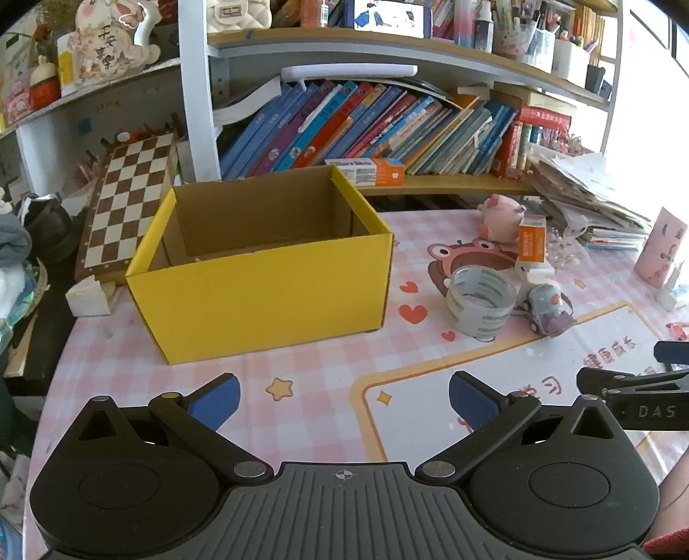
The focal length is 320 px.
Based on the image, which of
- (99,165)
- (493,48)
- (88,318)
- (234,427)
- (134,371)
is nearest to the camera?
(234,427)

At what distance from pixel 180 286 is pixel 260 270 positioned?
7.2 centimetres

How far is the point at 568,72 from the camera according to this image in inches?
17.20

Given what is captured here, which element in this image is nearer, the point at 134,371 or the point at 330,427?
the point at 330,427

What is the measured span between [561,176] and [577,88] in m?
0.255

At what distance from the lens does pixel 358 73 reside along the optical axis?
40.4 centimetres

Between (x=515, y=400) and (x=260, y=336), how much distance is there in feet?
0.862

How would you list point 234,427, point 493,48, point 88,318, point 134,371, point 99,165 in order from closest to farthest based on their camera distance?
point 234,427 < point 134,371 < point 88,318 < point 493,48 < point 99,165

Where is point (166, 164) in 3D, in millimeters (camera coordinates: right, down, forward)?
(-294, -216, 433)

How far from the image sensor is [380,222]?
29.4 centimetres

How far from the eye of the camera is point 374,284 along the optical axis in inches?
12.15

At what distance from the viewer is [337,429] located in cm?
26.3

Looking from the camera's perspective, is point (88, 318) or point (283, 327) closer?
point (283, 327)

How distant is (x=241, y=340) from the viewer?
0.307 meters

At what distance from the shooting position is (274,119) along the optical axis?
0.509 meters

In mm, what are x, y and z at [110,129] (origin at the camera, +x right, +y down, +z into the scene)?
(-589, -421, 560)

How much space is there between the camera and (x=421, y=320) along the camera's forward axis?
0.368 metres

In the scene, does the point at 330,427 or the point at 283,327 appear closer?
the point at 330,427

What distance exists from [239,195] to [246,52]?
309mm

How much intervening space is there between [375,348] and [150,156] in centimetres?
48.1

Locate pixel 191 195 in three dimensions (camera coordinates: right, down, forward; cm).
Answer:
(-21.6, -14.1, 39.6)

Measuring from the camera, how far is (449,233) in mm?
535

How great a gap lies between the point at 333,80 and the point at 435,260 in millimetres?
377
